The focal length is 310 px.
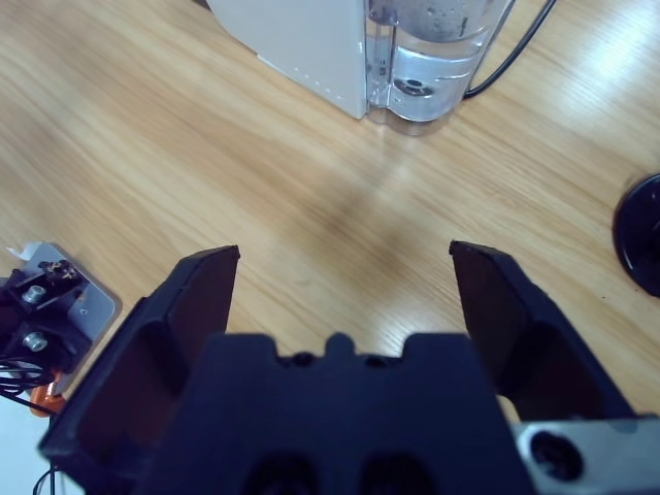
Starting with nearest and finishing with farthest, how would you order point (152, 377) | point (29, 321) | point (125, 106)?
point (152, 377) → point (29, 321) → point (125, 106)

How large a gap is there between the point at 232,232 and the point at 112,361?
234mm

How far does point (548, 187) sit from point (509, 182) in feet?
0.10

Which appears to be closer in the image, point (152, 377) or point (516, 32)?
point (152, 377)

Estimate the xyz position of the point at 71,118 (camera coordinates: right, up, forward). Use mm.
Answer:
(-279, 151, 313)

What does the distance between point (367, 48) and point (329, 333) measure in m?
0.22

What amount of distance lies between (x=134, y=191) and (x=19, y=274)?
13.3cm

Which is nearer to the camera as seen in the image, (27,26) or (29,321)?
(29,321)

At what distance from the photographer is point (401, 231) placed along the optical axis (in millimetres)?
270

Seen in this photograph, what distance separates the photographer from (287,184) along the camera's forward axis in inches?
11.19

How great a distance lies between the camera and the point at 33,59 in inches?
12.86

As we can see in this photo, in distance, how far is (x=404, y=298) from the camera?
0.27 m

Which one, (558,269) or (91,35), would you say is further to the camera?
(91,35)

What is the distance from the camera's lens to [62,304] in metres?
0.27

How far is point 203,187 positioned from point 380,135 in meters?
0.17

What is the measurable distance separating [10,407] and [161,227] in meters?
0.24

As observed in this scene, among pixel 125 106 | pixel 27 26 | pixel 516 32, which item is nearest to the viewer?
pixel 516 32

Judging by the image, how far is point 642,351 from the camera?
0.24 metres

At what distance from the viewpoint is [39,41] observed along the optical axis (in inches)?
12.93

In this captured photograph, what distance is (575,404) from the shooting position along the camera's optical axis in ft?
0.21

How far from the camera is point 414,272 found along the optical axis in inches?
10.47

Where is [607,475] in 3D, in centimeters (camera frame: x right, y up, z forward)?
(3.9, -3.1, 4.3)

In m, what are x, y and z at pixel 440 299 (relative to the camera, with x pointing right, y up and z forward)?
(0.087, -0.032, 0.262)
